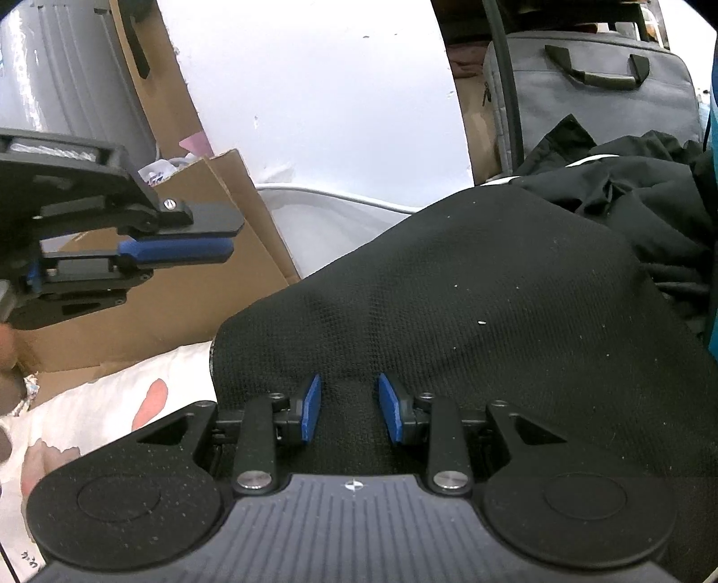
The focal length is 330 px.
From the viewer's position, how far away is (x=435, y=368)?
0.450 feet

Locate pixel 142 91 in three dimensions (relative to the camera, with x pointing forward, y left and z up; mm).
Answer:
(463, 430, 425)

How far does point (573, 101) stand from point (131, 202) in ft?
1.734

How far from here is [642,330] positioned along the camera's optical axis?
0.135 metres

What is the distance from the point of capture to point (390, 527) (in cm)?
4.3

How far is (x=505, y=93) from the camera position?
345mm

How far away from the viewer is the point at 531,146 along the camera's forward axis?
406mm

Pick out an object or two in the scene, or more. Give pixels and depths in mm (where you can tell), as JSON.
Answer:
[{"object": "cardboard box", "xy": [180, 305], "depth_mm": 353}, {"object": "white sheet", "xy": [103, 417], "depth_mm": 323}, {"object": "garment", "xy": [471, 314]}]

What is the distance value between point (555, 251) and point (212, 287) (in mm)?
316

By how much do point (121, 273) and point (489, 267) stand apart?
7.52 inches

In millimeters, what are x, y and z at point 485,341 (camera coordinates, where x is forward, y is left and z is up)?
(144, -58, -17)

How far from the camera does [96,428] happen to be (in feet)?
1.013

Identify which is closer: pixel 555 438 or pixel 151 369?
pixel 555 438

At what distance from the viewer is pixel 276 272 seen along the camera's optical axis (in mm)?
324

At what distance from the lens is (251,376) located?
14.5cm

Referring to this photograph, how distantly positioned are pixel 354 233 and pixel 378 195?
45mm

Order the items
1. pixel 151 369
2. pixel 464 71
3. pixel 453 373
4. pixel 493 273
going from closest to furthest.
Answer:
1. pixel 453 373
2. pixel 493 273
3. pixel 151 369
4. pixel 464 71

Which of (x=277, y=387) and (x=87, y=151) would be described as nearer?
(x=87, y=151)
